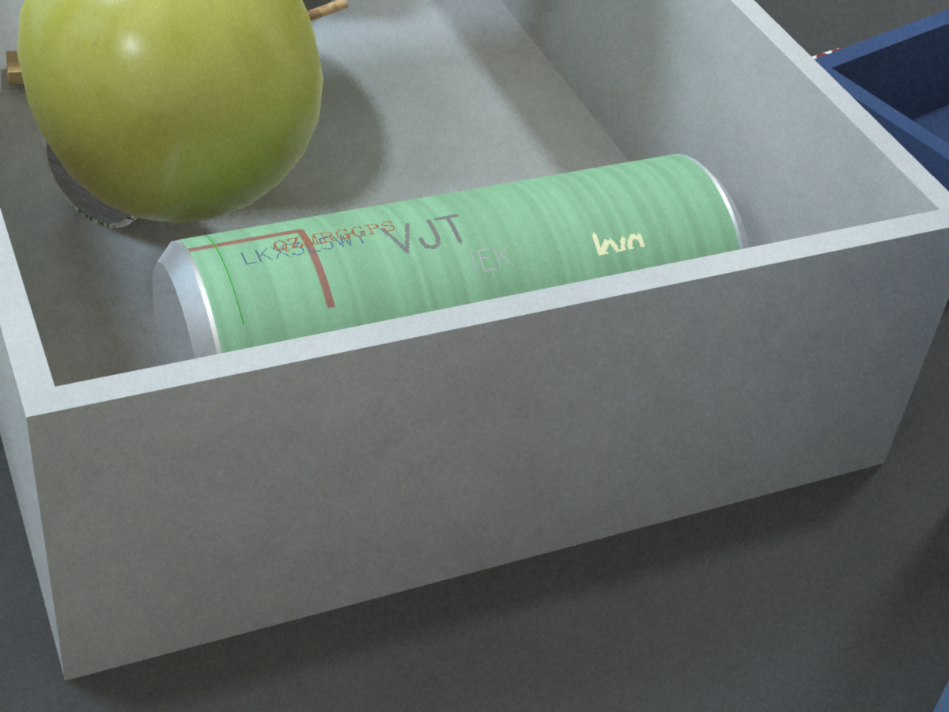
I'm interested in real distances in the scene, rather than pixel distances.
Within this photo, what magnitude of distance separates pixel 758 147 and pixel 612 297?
0.112 metres

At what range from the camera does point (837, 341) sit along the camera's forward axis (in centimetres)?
33.7

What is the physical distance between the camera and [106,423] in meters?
0.268

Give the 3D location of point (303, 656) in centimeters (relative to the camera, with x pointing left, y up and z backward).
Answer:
(3.6, -6.3, -32.0)

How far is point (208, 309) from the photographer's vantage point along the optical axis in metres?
0.317

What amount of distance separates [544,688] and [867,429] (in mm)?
105

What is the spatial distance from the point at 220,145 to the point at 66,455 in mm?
96

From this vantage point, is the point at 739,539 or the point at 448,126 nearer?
the point at 739,539

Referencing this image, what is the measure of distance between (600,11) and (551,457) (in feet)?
0.602

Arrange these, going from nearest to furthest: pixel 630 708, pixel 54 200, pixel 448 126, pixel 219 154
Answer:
pixel 630 708, pixel 219 154, pixel 54 200, pixel 448 126

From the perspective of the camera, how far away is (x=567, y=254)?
34.4cm

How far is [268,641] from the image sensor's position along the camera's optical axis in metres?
0.322

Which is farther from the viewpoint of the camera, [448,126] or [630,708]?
[448,126]

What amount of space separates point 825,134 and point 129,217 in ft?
0.590

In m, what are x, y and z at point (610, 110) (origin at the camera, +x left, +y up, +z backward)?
(-0.041, 0.074, -0.464)

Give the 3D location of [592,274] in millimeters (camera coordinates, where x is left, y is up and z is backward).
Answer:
(-27, 18, -345)

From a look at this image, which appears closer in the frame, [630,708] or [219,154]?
[630,708]

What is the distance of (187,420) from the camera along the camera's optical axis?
27.5cm

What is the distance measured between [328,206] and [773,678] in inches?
7.23

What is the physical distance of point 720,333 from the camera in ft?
1.045

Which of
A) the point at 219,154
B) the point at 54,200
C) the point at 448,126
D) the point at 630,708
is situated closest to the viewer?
the point at 630,708

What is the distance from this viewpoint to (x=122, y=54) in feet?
1.076

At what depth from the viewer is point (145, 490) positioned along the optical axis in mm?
283
